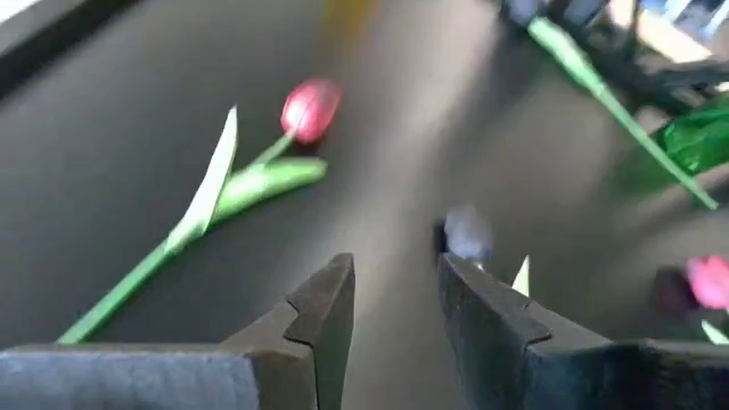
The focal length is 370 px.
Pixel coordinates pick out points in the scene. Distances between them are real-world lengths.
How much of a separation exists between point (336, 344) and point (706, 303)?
16.48 inches

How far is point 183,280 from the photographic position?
0.740ft

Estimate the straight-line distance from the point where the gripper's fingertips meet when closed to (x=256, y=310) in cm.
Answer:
15.2

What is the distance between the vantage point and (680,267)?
1.180ft

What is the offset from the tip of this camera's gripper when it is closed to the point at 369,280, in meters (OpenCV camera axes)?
(-0.008, 0.032, 0.151)

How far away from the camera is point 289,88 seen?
0.304 metres

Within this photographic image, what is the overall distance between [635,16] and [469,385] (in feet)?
1.854

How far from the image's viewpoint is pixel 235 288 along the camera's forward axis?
0.763 feet

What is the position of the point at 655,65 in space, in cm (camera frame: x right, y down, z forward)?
(35.8, -17.7, 45.2)

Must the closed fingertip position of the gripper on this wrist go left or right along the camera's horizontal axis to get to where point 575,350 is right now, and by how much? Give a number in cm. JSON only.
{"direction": "right", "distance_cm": 2.0}

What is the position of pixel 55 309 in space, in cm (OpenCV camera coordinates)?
(-17.2, 5.6, 20.1)

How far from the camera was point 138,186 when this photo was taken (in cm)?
23.9

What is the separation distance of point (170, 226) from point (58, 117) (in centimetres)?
10.5

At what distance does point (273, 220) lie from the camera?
25.7 cm

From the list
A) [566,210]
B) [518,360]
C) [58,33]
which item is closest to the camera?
[518,360]

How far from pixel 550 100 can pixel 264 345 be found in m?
0.429

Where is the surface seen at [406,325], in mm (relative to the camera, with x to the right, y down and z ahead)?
(27, 81, 256)

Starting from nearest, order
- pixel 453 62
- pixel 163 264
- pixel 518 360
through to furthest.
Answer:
pixel 518 360 < pixel 163 264 < pixel 453 62

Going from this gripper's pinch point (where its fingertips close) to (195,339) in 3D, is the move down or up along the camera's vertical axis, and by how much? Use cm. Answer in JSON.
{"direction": "down", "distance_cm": 5.8}

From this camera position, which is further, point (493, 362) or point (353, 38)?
point (353, 38)

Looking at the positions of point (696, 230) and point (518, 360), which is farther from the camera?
point (696, 230)

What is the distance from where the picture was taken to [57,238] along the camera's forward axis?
21.4 cm

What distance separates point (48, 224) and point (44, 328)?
6.0cm

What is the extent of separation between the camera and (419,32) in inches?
14.99

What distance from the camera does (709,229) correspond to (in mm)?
396

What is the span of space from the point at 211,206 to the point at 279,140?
75 millimetres

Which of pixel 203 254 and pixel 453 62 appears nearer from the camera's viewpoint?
pixel 203 254
